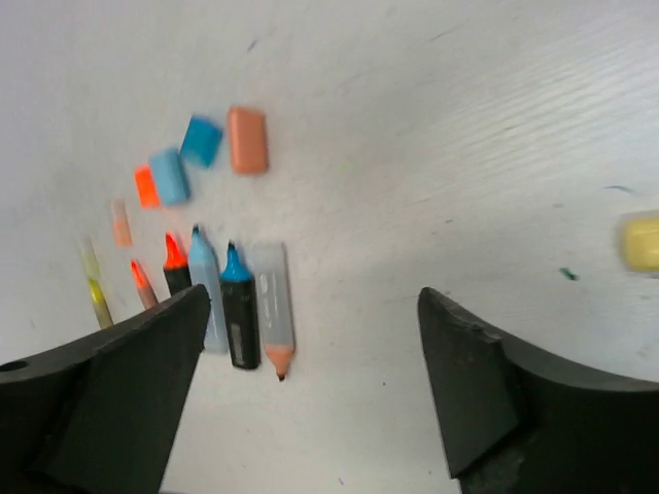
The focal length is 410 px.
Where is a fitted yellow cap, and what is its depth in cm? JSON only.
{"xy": [642, 232], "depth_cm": 17.1}
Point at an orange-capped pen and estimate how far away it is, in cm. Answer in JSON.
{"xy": [145, 292], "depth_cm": 35.9}
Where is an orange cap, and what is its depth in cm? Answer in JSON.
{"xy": [147, 192], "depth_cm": 32.4}
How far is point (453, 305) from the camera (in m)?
0.127
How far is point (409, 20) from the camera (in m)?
0.214
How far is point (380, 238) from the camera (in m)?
0.246
